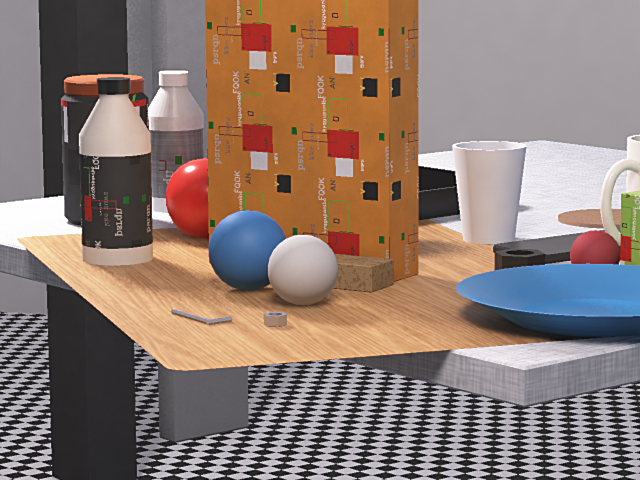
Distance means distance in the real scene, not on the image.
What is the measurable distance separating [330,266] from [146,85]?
312.0cm

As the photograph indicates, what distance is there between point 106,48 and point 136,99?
1340mm

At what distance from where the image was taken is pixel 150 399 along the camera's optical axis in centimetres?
418.8

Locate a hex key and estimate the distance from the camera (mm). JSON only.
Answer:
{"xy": [200, 318], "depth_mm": 1705}

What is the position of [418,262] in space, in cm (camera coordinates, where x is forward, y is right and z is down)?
(189.9, 8.5, 1.9)

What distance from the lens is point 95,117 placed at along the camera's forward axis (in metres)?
1.950

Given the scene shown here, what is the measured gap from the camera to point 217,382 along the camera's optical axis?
153.82 inches

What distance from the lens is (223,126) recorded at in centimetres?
192.8

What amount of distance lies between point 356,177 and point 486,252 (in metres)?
0.200

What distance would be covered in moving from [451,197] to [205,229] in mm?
287

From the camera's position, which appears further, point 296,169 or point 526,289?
point 296,169

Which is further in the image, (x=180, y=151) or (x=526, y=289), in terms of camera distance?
(x=180, y=151)

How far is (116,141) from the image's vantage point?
6.357 ft

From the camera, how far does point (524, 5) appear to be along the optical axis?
4.518m

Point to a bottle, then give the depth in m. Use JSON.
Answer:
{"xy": [173, 132], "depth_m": 2.241}

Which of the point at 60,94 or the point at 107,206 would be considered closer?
the point at 107,206

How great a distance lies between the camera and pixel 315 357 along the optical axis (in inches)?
62.23

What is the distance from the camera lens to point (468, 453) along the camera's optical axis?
12.415 feet

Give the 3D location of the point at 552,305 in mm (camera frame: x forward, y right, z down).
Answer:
(1741, 185, 52)
